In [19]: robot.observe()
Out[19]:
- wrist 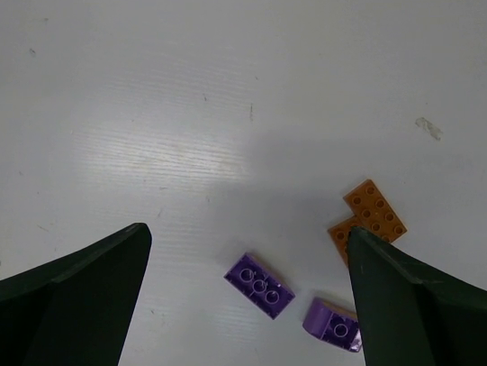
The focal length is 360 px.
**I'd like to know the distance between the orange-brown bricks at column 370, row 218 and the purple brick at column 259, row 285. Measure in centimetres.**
~12.4 cm

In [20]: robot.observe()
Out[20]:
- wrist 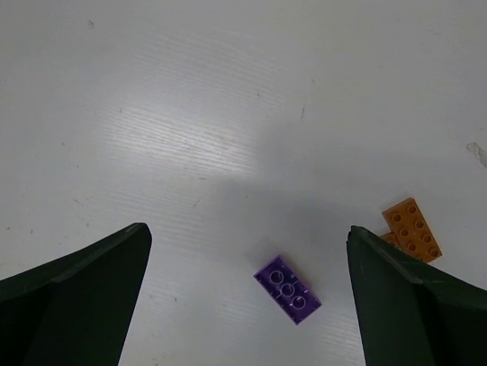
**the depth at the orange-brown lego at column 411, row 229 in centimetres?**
Maybe 32.7 cm.

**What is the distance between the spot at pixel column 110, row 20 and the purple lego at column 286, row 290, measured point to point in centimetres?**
I get 30.2 cm.

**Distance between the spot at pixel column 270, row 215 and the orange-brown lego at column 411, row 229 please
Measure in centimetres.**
Close to 13.4 cm.

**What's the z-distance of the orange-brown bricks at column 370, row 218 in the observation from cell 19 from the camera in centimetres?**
I'd estimate 33.5 cm.

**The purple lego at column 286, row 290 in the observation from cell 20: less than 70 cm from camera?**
yes

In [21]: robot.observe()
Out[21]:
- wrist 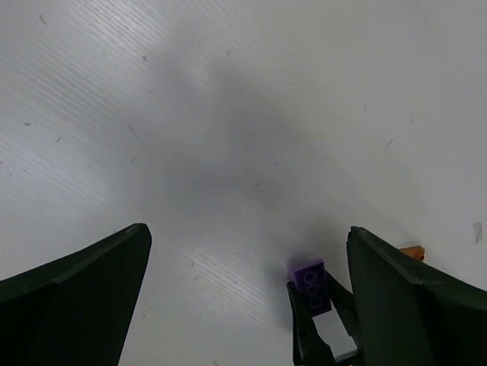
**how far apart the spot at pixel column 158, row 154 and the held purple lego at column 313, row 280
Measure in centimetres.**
Approximately 18.6 cm.

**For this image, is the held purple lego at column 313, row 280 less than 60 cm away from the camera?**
yes

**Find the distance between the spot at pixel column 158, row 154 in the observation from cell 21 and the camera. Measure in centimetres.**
Estimated at 29.9 cm.

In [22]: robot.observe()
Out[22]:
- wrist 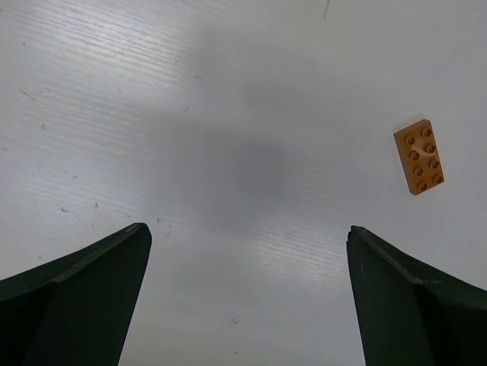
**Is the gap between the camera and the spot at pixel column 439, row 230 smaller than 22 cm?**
no

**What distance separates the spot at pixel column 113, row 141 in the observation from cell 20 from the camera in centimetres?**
Estimated at 34.6 cm.

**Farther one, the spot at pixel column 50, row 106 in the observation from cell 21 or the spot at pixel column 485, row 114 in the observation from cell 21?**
It would be the spot at pixel column 485, row 114 in the observation from cell 21.

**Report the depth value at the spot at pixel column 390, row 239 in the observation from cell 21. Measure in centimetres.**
The spot at pixel column 390, row 239 in the observation from cell 21 sits about 37.6 cm away.

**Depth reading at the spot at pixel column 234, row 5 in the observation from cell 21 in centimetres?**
The depth is 27.4 cm.

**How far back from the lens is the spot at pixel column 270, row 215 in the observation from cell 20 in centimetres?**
34.3 cm.

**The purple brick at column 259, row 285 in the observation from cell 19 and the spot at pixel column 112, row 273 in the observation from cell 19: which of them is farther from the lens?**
The purple brick at column 259, row 285 in the observation from cell 19 is more distant.

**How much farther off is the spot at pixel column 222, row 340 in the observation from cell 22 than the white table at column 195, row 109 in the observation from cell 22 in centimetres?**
It's 7.3 cm farther away.

